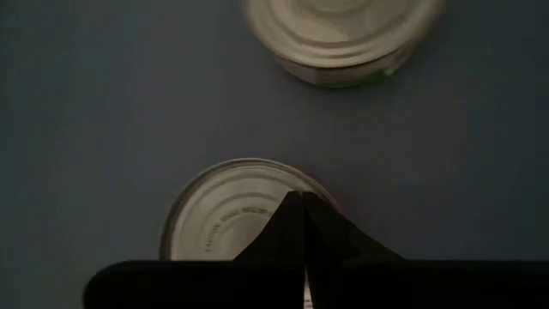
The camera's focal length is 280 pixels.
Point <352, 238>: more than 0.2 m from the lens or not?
No
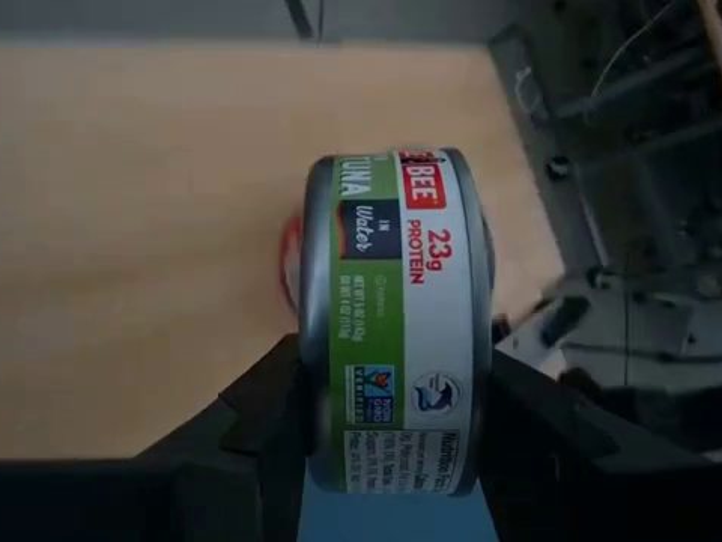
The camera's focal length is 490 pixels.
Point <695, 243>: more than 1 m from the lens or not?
Yes
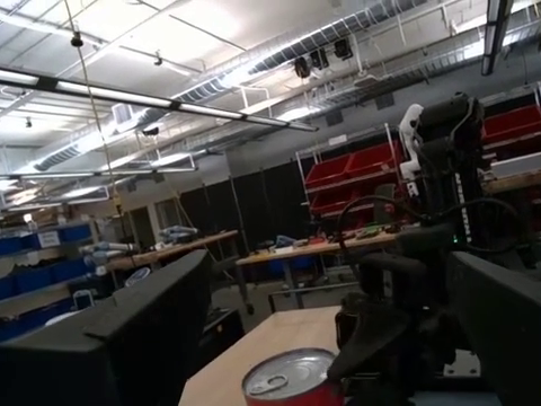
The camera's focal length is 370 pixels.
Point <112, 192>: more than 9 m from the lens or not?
No
